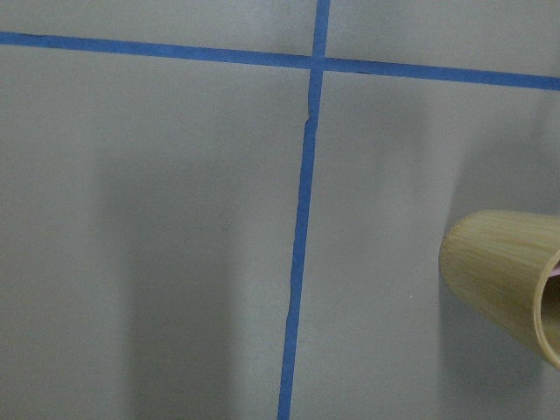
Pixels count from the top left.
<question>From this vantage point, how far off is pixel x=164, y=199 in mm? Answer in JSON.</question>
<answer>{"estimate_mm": 328}</answer>
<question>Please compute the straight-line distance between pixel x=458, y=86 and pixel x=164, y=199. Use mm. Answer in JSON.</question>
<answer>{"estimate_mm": 251}</answer>
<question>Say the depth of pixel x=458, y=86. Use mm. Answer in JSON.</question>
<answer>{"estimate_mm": 318}</answer>
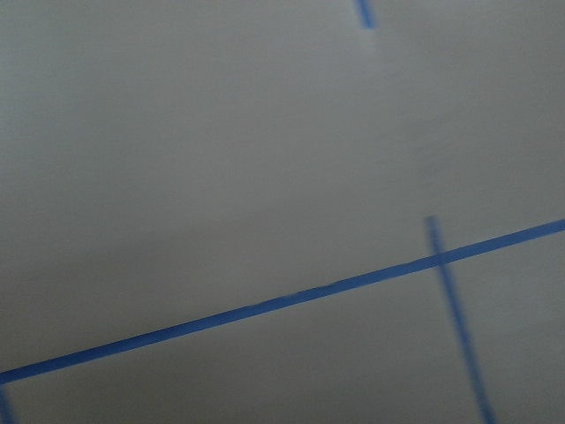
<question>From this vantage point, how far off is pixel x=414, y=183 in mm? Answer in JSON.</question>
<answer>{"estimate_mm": 341}</answer>
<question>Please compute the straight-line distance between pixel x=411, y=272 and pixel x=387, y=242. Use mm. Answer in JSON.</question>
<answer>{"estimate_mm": 33}</answer>
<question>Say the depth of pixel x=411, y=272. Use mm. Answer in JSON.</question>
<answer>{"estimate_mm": 343}</answer>
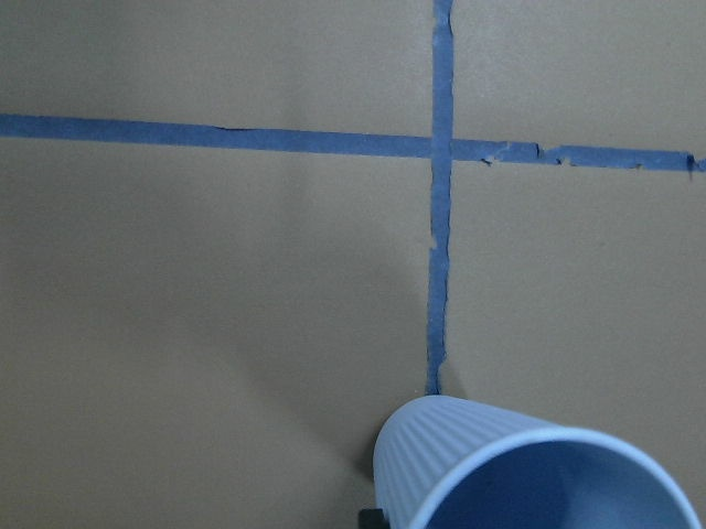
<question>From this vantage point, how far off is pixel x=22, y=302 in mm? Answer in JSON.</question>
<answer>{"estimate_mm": 223}</answer>
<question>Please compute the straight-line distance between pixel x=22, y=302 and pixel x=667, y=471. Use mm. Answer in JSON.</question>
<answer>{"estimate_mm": 311}</answer>
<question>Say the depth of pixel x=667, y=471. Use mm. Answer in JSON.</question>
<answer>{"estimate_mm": 250}</answer>
